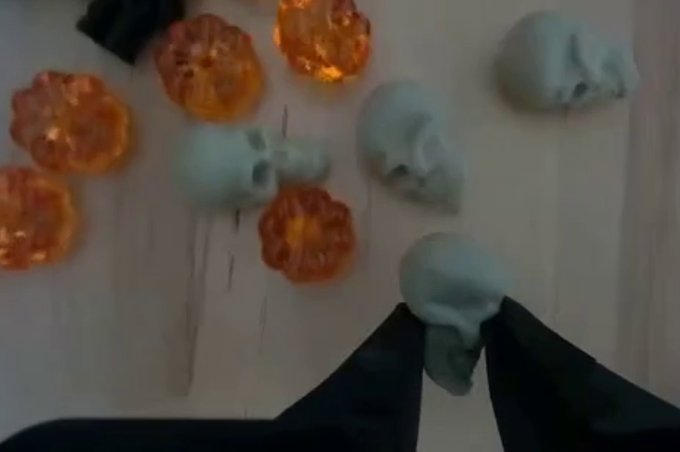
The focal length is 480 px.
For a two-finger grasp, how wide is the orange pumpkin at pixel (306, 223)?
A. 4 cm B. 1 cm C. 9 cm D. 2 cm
D.

